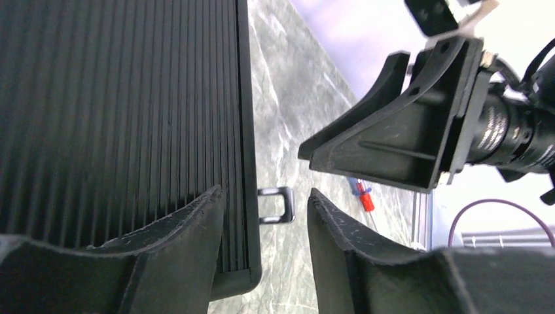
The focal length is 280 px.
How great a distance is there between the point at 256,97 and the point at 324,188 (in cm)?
13.6

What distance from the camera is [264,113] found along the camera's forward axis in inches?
11.74

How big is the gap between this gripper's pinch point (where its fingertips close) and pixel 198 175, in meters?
0.04

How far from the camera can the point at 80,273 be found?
4.4cm

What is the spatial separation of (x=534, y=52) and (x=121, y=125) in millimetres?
506

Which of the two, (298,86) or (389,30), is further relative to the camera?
(389,30)

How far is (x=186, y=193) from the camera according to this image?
0.14m

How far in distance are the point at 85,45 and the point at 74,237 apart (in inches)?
3.35

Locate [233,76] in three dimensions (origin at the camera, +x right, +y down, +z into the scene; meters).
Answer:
(-0.029, -0.056, 0.190)

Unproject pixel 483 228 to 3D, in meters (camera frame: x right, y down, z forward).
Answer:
(0.489, 0.165, 0.660)

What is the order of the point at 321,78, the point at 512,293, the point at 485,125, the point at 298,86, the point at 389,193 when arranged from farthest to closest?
the point at 389,193 > the point at 321,78 > the point at 298,86 > the point at 485,125 > the point at 512,293

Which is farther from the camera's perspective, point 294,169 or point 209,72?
point 294,169

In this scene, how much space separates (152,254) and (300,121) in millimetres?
291

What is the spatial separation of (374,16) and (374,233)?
1.374 ft

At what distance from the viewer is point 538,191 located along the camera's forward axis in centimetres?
54.0

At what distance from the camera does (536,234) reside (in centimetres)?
58.1

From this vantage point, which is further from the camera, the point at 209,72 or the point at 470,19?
the point at 470,19

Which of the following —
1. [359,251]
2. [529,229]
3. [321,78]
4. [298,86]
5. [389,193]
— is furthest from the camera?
[529,229]

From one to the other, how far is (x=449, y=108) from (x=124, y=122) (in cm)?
19.0

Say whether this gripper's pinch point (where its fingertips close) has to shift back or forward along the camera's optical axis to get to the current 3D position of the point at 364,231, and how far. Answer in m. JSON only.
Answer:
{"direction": "back", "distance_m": 0.061}

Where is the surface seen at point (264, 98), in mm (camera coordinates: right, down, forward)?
(-14, -65, 304)

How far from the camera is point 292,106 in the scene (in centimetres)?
33.8

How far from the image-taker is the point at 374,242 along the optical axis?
7.7cm

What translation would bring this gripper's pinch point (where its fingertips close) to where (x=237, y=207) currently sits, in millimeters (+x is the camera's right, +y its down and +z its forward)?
(-17, 12, 19)

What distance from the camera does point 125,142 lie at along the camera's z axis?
129 mm

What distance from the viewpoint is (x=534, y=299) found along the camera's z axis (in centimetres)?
3.0

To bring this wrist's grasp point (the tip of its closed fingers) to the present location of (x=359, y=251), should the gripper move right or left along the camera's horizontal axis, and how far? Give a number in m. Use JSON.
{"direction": "right", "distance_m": 0.026}
